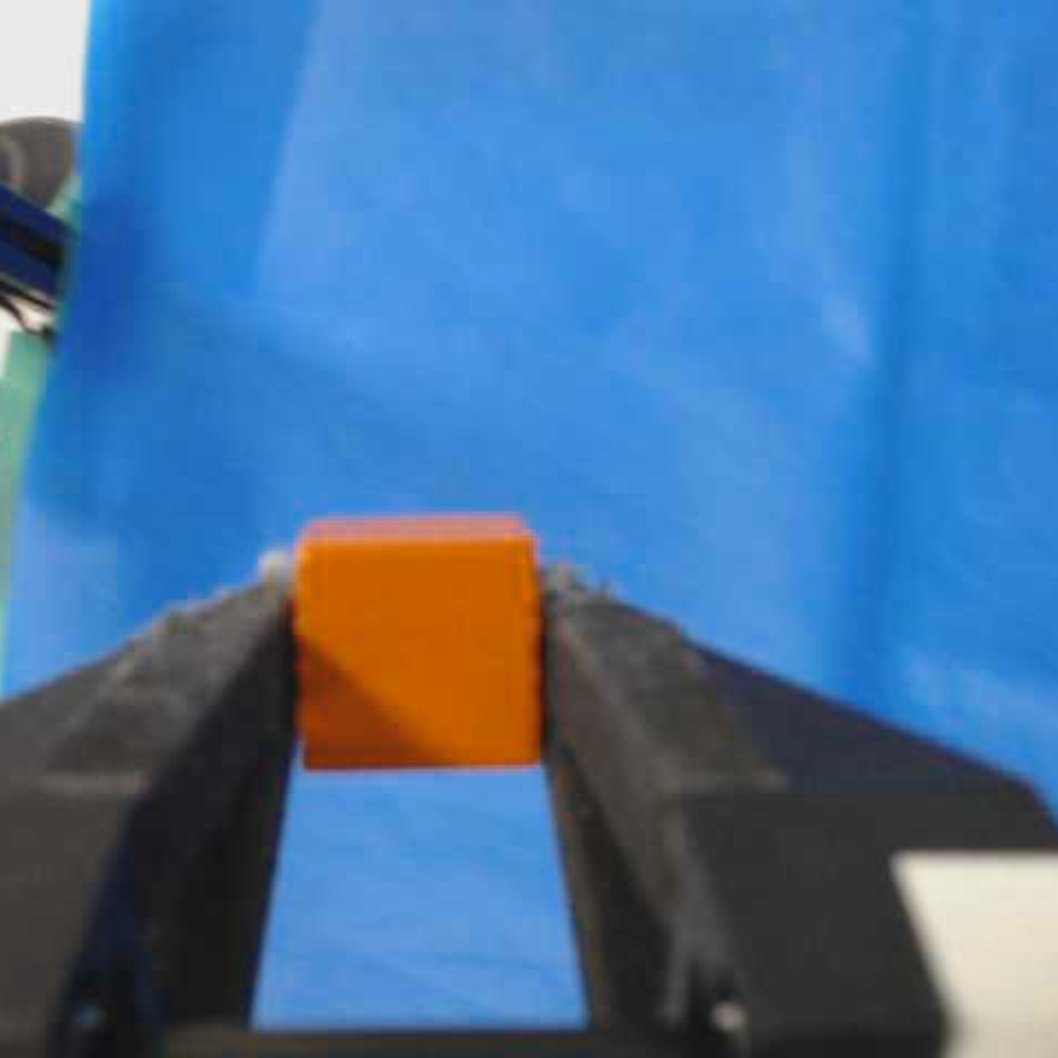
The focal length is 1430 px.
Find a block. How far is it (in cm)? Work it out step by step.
Position in the image: (417, 611)
Opposite edges: (299, 644), (539, 639)
Span in the image = √((539 − 299)² + (644 − 639)²) = 240 px
Real span ≈ 2.2 cm
Depth = focal length × real span / span in the image = 1430 × 2.2 / 240 = 13.1 cm
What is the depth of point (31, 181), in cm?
40.9
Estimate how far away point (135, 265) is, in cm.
39.9
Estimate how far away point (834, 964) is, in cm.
7.8
